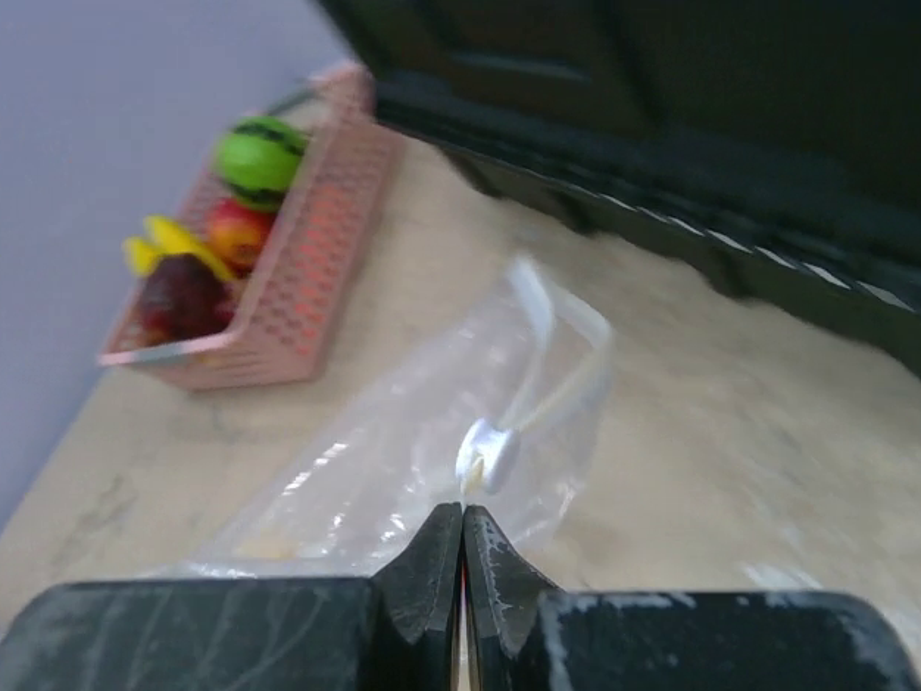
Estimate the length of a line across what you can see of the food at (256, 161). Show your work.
True span ~ 7.4 cm
Edges: (238, 199), (277, 120)
Span in the image = sqrt((277 - 238)**2 + (199 - 120)**2) = 88 px
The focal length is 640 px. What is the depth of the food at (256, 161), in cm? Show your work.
Depth = focal length * true span / span in the image = 640 * 7.4 / 88 = 53.8 cm
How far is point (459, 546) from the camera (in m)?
0.111
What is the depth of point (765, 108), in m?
0.187
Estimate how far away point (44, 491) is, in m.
0.697
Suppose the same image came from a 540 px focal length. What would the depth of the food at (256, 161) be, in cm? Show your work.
Depth = focal length * true span / span in the image = 540 * 7.4 / 88 = 45.4 cm
